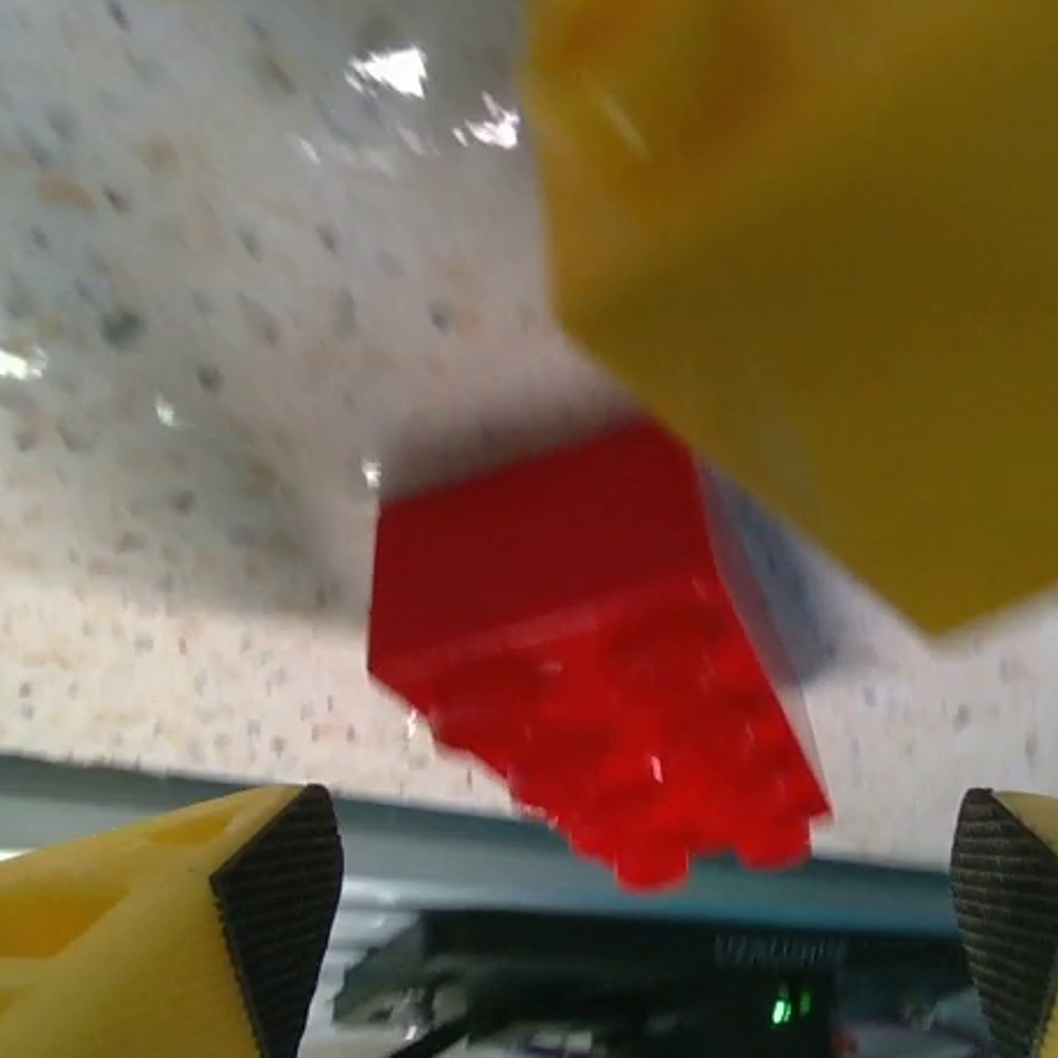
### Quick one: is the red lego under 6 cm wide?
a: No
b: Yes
b

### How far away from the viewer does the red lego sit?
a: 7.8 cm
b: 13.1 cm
a

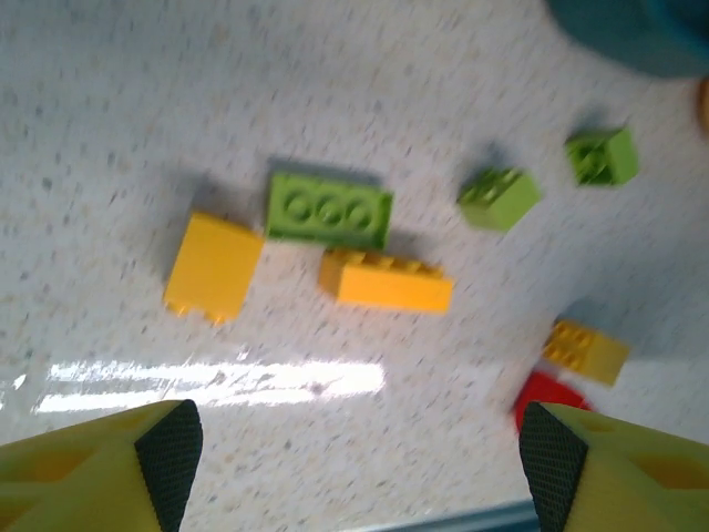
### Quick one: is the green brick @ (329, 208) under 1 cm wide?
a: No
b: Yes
a

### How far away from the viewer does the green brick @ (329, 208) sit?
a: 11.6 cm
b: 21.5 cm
b

